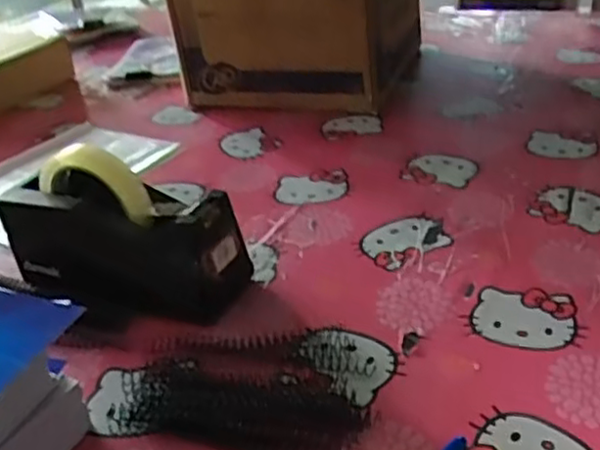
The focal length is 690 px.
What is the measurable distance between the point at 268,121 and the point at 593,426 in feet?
1.92

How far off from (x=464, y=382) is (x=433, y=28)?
0.84 m

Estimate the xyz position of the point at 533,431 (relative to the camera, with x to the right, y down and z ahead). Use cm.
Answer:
(15.1, 13.4, 43.6)

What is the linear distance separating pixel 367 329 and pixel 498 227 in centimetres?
19.1

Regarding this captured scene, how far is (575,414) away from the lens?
1.462 feet

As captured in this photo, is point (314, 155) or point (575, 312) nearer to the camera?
point (575, 312)

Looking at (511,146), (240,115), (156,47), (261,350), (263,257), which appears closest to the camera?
(261,350)

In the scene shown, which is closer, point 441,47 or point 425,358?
point 425,358

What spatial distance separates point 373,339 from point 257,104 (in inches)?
19.73

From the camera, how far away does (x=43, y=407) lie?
429 millimetres

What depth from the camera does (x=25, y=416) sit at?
0.42m

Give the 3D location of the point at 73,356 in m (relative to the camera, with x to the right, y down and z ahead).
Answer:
(-0.176, 0.102, 0.546)

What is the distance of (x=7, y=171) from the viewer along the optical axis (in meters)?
0.88

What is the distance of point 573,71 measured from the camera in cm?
95.4

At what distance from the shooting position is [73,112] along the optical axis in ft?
3.37

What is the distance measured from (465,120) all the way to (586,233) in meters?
0.28

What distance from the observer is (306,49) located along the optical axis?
3.066 feet

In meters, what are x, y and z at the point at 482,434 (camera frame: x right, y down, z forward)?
(0.118, 0.136, 0.439)

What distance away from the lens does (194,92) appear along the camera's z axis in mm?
978

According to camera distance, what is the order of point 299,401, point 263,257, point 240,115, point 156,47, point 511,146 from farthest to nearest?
point 156,47
point 240,115
point 511,146
point 263,257
point 299,401

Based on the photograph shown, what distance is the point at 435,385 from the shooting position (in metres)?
0.48

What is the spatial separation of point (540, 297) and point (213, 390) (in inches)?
10.59

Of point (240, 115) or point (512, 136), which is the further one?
point (240, 115)
